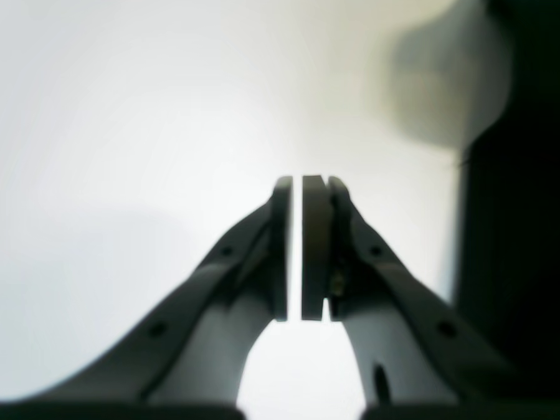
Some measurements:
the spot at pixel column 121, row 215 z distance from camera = 19 centimeters
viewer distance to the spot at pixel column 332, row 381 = 16 centimeters
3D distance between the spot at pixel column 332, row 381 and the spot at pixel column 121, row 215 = 14 centimeters
